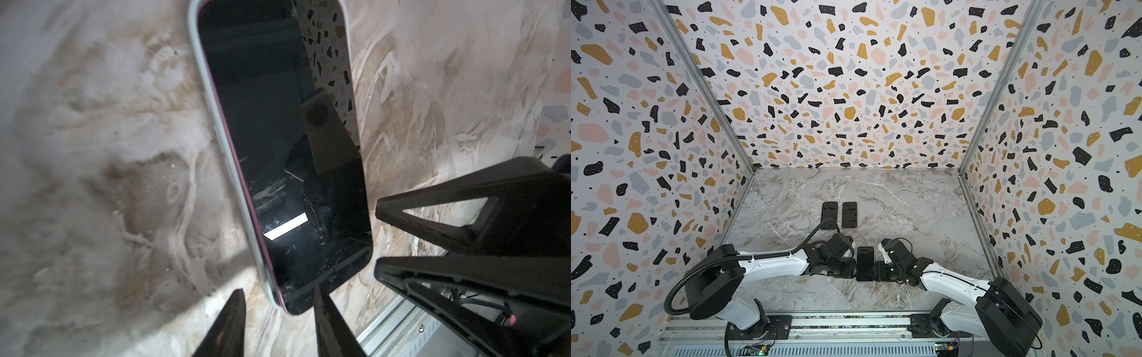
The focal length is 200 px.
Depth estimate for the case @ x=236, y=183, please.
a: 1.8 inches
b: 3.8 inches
b: 3.8 inches

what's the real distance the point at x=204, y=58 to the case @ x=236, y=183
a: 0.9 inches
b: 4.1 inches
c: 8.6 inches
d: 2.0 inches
d: 2.0 inches

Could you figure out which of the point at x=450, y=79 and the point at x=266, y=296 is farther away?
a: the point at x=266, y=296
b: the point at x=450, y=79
b: the point at x=450, y=79

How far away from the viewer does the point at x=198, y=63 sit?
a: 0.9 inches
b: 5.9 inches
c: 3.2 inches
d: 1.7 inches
c: 3.2 inches

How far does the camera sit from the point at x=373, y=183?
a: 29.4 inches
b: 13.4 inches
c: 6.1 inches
c: 6.1 inches

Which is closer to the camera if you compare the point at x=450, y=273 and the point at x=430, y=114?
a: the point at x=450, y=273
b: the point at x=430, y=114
a: the point at x=450, y=273

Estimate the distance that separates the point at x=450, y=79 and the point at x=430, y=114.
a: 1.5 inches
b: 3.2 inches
a: 1.5 inches

